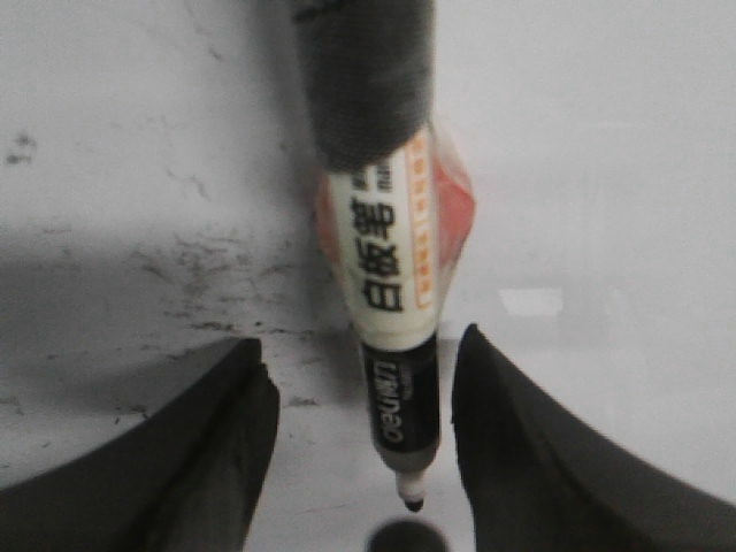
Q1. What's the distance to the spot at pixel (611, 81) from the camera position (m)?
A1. 0.101

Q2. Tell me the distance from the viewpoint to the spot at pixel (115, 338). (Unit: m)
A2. 0.125

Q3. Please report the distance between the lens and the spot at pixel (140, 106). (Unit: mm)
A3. 97

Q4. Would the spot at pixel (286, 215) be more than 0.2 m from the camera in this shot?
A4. No

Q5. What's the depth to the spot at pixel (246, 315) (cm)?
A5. 12.3

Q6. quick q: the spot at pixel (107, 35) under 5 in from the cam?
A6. Yes

